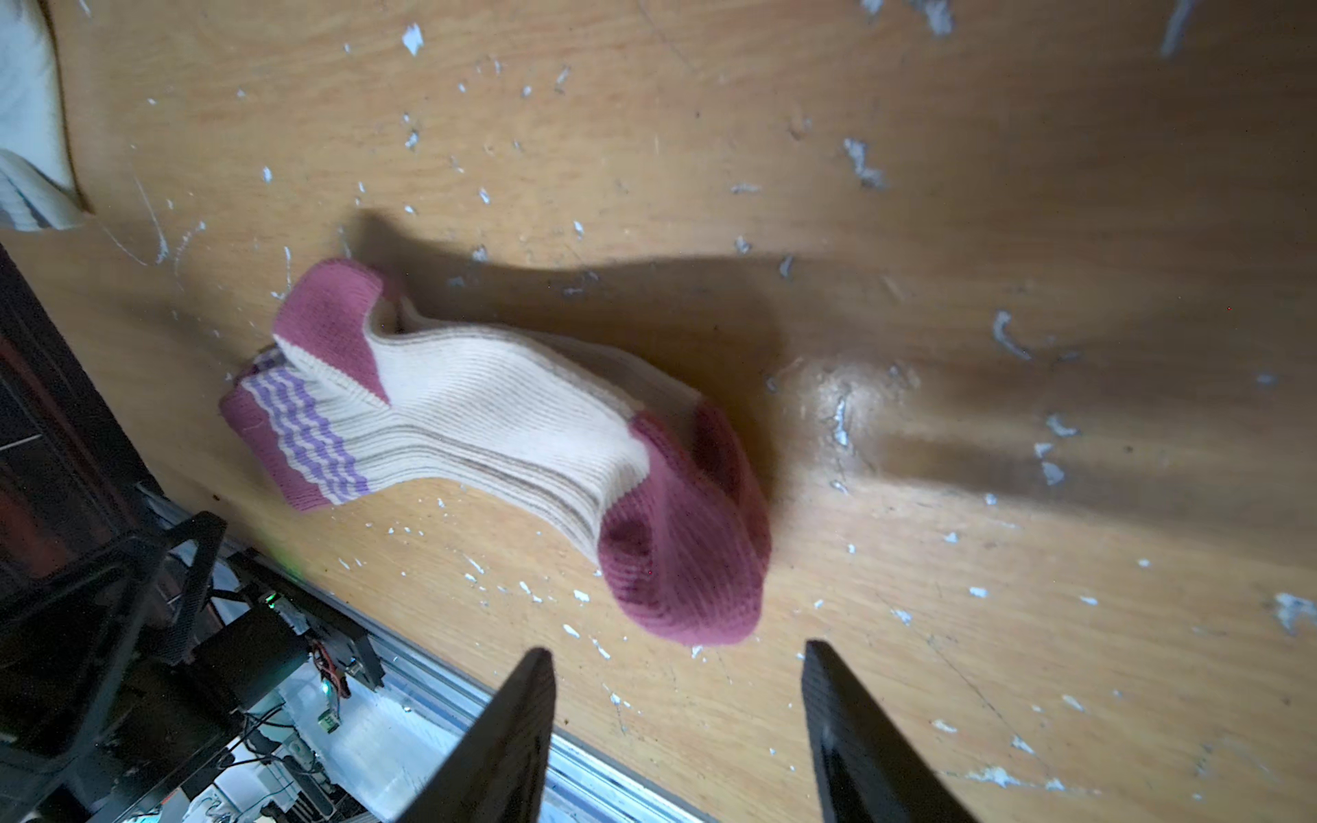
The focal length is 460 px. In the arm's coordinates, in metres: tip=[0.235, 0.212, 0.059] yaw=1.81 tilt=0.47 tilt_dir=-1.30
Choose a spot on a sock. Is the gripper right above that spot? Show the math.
Sock: pixel (546, 418)
Going straight down, the gripper lands at: (749, 509)
Gap right in the image ≈ -0.059 m
Gap up in the image ≈ 0.023 m
Image right, in the arm's axes = (cos(yaw), sin(yaw)) = (cos(1.81), sin(1.81)) = (-0.237, 0.972)
Image up, in the arm's axes = (-sin(yaw), cos(yaw)) = (-0.972, -0.237)
Move = gap right × image right + gap up × image up = -0.059 × (-0.237, 0.972) + 0.023 × (-0.972, -0.237) = (-0.008, -0.063) m
Target = tip + move = (0.235, 0.212) + (-0.008, -0.063) = (0.227, 0.149) m
Distance to move = √((-0.008)² + (-0.063)²) = 0.064 m
Lined up (within 0.02 m)? 0.064 ≥ 0.02, so no
